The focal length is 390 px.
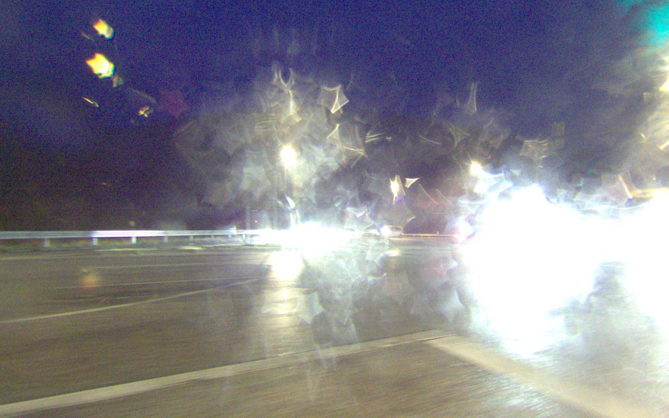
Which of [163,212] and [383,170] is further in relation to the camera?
[163,212]

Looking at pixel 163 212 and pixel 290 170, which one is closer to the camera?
pixel 290 170

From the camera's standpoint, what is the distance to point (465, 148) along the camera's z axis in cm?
3305

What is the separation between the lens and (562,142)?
19592 millimetres

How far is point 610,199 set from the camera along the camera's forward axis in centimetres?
1624

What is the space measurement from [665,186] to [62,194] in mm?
31434

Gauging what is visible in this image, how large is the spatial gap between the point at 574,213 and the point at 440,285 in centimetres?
2793

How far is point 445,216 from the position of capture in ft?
112

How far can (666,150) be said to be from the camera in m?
15.0

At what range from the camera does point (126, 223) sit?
24.6 metres

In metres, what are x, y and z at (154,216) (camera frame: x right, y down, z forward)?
(-12.84, 0.51, 28.11)

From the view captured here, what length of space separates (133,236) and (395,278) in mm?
17162

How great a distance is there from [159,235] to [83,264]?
659 inches

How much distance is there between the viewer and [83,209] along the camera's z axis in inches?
934

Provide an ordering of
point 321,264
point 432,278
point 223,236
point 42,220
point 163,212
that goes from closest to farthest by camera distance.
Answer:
point 432,278 → point 321,264 → point 42,220 → point 223,236 → point 163,212

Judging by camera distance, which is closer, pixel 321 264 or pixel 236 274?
pixel 236 274

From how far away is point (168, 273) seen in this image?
9.16 meters

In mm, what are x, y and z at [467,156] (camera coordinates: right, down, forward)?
(11487, -4371, 33066)

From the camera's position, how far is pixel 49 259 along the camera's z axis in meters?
11.6

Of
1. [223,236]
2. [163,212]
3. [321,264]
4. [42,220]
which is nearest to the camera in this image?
[321,264]

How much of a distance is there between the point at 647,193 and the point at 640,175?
0.78 meters

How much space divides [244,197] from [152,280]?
10614mm

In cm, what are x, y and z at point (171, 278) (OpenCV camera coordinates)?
(-357, 146, 859)
